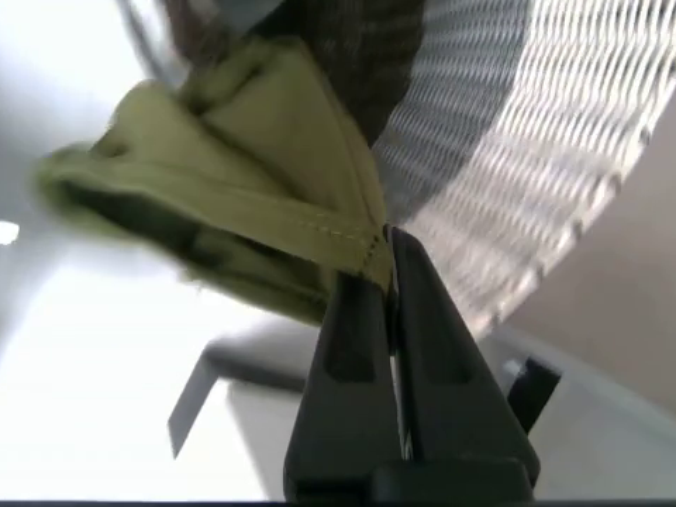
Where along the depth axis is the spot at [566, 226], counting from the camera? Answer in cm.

around 32.5 cm

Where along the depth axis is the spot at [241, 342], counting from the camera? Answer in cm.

around 75.3 cm

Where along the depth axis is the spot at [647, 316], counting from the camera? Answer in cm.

around 76.6 cm

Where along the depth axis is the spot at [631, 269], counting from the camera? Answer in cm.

around 80.0 cm

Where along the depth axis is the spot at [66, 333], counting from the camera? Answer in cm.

around 62.8 cm

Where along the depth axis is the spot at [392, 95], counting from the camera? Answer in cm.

around 54.5 cm

